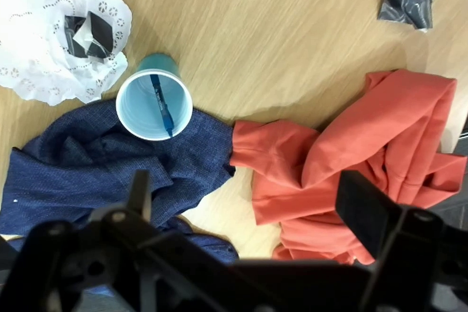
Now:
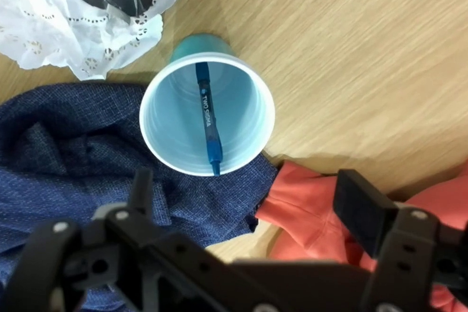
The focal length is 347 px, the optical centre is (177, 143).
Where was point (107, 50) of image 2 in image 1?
[97, 81]
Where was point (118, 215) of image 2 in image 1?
on the gripper
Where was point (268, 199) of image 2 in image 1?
[234, 150]
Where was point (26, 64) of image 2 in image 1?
[52, 103]
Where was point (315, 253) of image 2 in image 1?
[272, 177]
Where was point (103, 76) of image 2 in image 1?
[99, 97]
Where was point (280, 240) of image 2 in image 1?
[256, 179]
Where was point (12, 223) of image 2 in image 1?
[69, 202]
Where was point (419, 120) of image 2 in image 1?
[316, 68]
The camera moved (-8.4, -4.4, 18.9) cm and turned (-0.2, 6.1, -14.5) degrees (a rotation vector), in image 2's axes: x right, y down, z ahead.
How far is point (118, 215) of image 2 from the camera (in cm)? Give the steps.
In image 1: it moves with the camera, so can't triangulate
Estimated depth ≈ 11.5 cm
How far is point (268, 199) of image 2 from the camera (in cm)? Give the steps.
In image 1: (234, 150)
Lens distortion: small
Corrected for the turn = (234, 150) rotated by (0.2, -6.1, 14.5) degrees = (194, 158)
Parallax in x = 194 − 268 = -74 px
Pixels from centre = 194 − 177 = 17 px
Depth = (focal length × move right − pixels from centre × move ahead) / parallax = (347 × (-8.4) − 17 × 18.9) / (-74) = (-2914.8 − 321.3) / (-74) = -3236.1 / (-74) = 43.7 cm
